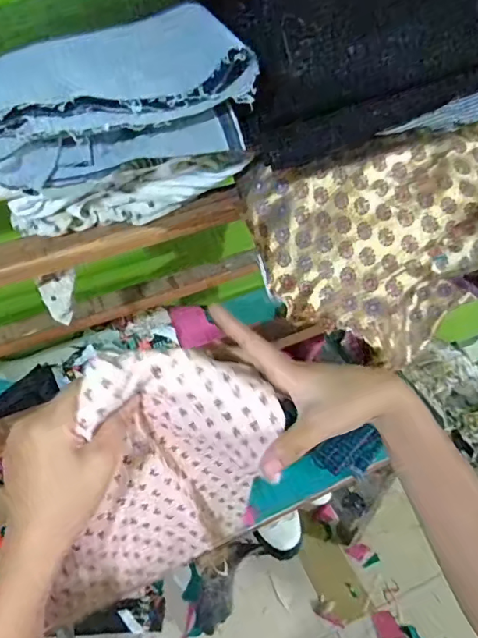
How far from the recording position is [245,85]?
1.269 feet

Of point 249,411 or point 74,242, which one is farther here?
point 74,242

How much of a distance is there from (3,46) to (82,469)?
1.290 ft

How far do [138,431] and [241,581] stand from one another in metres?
1.008

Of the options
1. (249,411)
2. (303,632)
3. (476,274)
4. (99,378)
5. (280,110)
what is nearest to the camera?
(99,378)

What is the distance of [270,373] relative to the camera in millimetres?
379

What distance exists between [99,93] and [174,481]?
0.958ft

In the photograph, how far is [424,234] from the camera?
467mm

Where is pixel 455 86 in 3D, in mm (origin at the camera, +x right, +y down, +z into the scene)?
(200, -214, 485)

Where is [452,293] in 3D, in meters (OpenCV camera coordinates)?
(0.218, -0.026, 0.537)

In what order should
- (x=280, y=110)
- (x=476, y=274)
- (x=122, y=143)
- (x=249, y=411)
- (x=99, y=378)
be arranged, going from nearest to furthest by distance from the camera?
(x=99, y=378) → (x=249, y=411) → (x=122, y=143) → (x=280, y=110) → (x=476, y=274)

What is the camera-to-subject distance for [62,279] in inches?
20.44

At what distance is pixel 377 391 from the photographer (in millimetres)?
383

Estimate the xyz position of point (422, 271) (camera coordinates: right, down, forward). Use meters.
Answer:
(0.164, -0.042, 0.470)

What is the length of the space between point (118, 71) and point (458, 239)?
0.323 m

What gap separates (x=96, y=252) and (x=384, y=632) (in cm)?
114.8

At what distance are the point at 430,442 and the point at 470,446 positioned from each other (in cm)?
121.0

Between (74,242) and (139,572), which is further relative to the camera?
(74,242)

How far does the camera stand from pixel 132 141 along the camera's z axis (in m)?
0.402

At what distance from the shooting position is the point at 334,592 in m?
1.254

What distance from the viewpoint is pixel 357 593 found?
4.094 ft

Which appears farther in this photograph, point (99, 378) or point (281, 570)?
point (281, 570)

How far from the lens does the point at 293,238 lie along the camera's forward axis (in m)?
0.472
